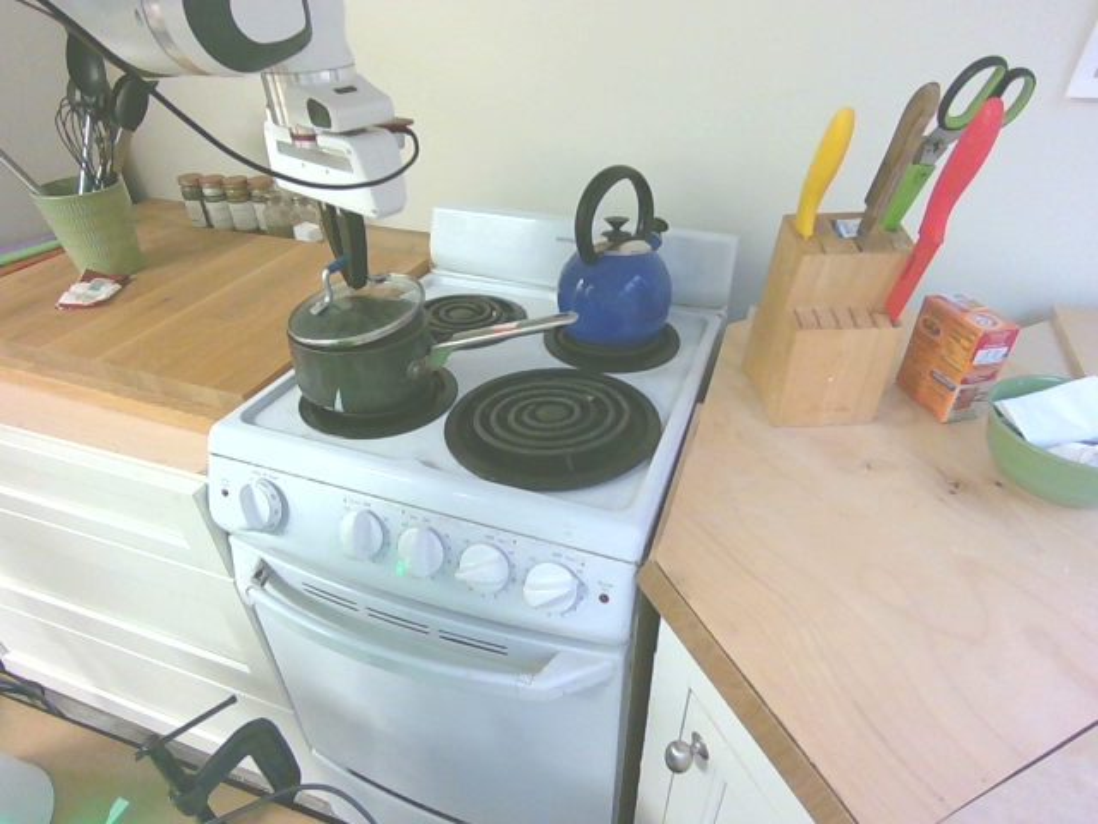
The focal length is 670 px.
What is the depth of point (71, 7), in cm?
51.2
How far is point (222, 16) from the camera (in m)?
0.490
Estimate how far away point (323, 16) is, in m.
0.575
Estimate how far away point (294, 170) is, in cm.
69.1
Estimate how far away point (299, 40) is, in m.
0.548
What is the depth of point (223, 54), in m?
0.508
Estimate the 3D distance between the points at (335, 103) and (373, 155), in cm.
5.0
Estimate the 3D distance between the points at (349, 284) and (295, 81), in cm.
20.8
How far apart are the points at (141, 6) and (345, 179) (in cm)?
19.2
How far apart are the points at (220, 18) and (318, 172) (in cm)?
17.7
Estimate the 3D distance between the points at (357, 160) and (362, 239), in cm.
12.5
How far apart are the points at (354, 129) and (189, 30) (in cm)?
14.1
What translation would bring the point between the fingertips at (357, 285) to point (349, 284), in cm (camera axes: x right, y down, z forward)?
-0.7, 0.0, -1.0
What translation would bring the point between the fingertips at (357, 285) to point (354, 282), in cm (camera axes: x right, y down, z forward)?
0.1, -0.1, -1.5
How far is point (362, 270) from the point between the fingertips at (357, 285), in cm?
2.3
